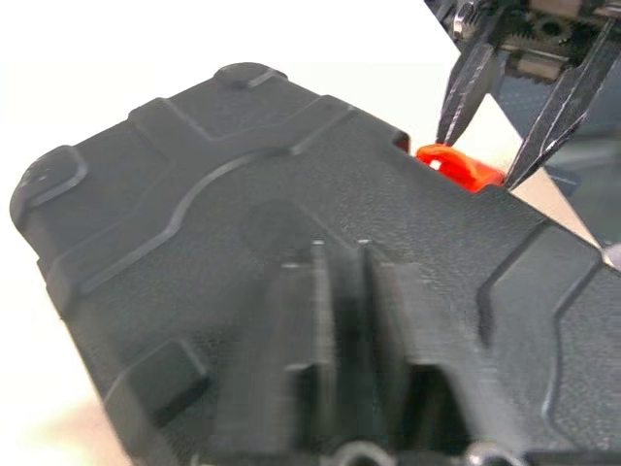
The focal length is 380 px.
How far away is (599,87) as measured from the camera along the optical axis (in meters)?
0.144

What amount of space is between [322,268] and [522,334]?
0.061 metres

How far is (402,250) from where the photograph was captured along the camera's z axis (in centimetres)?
11.5

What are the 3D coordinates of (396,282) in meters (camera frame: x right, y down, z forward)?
(0.017, 0.009, 0.075)

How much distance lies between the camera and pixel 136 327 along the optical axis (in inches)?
4.13

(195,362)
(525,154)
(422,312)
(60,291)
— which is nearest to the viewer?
(422,312)

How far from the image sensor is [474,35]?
6.68 inches

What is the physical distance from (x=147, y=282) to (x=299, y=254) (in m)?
0.049

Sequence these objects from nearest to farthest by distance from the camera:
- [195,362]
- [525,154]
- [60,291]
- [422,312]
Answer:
[422,312], [195,362], [60,291], [525,154]

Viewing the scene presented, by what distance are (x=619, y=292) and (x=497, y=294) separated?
0.042 metres

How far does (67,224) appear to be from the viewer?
0.454 feet

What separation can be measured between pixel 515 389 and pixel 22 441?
0.160 metres

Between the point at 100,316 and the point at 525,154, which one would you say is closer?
the point at 100,316

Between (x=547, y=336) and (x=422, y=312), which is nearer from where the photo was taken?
(x=422, y=312)

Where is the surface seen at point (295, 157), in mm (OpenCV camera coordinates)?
(-5, -30, 148)

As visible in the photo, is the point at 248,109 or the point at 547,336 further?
the point at 248,109

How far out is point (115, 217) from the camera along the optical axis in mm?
137

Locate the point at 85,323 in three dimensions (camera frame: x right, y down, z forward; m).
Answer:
(-0.066, 0.026, 0.112)

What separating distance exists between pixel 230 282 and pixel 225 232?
19 millimetres

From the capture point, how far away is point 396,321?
65 mm

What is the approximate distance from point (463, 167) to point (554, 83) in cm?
5.7

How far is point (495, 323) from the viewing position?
0.101m

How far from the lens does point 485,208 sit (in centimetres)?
12.9
